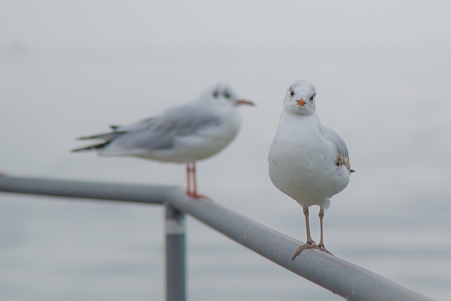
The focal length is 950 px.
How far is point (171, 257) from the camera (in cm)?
147.2
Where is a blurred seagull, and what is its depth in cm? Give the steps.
Pixel: (178, 133)
Edge pixels: (72, 151), (253, 105)
Span in the image = sqrt((253 - 72)**2 + (151 - 105)**2) = 187 px
Physical span ~ 35.0 cm
Depth = focal length * physical span / span in the image = 950 * 35.0 / 187 = 177.8 cm
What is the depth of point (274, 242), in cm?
119.3
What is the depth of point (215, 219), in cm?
134.1
